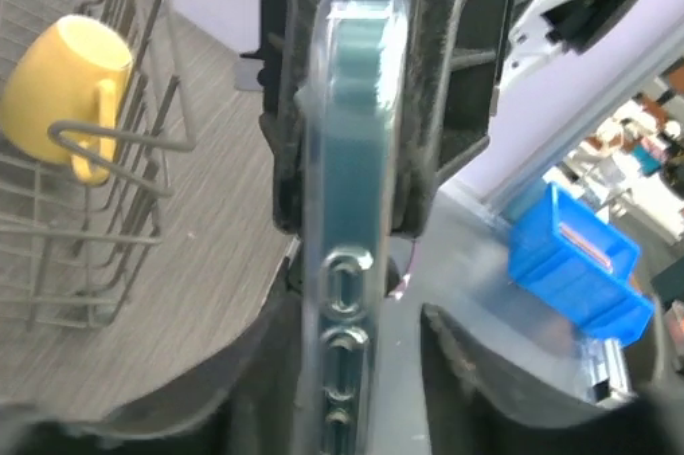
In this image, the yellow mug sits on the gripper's left.
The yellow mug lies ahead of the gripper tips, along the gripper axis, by 26.9 centimetres.
